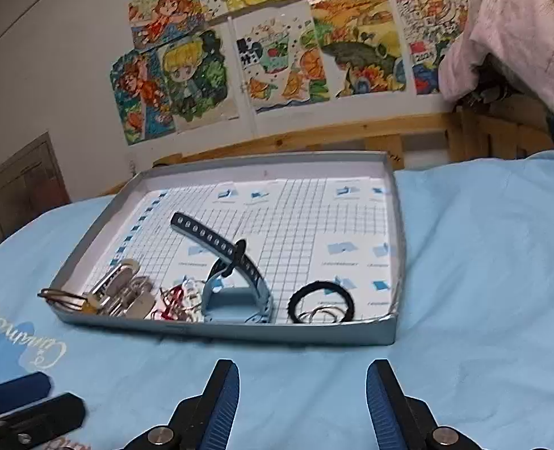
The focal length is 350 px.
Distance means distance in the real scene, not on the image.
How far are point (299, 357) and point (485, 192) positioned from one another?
0.841 feet

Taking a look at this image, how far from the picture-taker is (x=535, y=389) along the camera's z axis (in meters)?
0.12

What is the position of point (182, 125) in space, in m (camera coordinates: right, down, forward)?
(-0.358, -0.387, 1.262)

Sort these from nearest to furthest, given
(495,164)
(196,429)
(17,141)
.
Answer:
(196,429), (495,164), (17,141)

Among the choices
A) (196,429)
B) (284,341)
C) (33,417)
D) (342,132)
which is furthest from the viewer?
(342,132)

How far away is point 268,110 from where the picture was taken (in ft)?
3.85

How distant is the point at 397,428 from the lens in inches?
2.89

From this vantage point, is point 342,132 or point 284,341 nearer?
point 284,341

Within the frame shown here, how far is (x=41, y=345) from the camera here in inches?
11.21

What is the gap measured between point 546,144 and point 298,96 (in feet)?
2.63

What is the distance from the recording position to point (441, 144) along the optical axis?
1.04 meters

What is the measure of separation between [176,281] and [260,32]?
3.381 ft

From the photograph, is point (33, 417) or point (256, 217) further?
point (256, 217)

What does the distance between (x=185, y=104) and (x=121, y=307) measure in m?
1.09

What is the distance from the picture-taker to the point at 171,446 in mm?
65

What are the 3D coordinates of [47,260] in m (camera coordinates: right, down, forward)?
(-0.309, 0.034, 0.396)

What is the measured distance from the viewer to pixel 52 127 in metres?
1.40

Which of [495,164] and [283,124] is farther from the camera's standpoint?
[283,124]

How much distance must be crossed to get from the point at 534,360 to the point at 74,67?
1722mm

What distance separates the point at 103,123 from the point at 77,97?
0.674ft

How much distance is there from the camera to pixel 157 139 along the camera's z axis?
4.288ft

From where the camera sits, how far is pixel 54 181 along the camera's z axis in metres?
1.52

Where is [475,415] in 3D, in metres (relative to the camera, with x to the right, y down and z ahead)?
(0.090, 0.084, 0.122)
